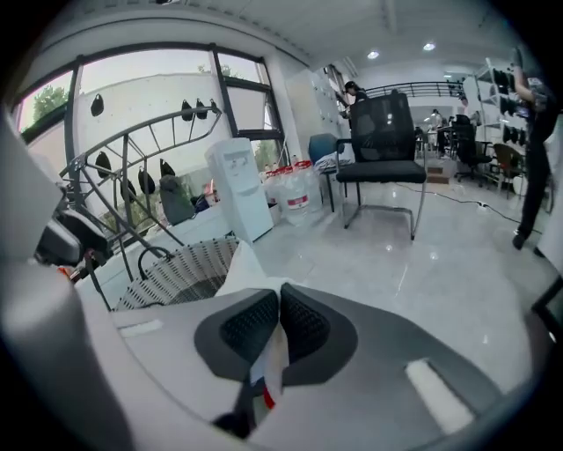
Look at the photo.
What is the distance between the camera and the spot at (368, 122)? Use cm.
77.5cm.

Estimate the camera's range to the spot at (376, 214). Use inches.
Looks like 39.9in.

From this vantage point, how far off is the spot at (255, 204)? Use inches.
Maybe 43.5in.

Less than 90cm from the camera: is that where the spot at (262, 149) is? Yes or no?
No.

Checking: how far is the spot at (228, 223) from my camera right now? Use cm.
It's about 122.1cm away.

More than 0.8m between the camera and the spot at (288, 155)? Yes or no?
Yes.

